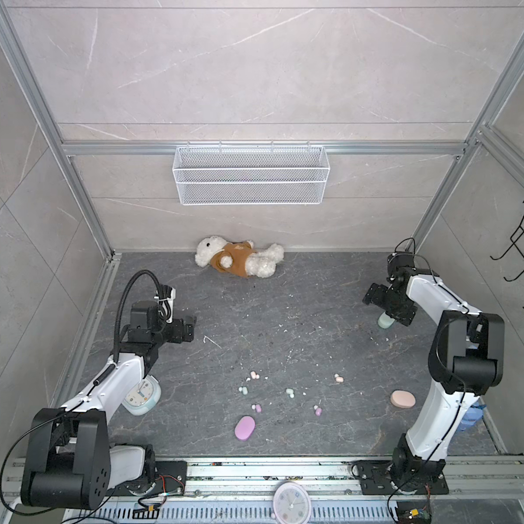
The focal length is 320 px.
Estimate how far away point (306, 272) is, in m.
1.169
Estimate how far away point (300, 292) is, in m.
1.110
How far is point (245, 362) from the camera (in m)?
0.942
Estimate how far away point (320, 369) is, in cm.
93.0
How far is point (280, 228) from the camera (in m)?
1.192
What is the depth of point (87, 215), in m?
1.095
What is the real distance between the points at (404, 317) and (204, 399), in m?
0.598
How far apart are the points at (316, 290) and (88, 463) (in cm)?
85.6
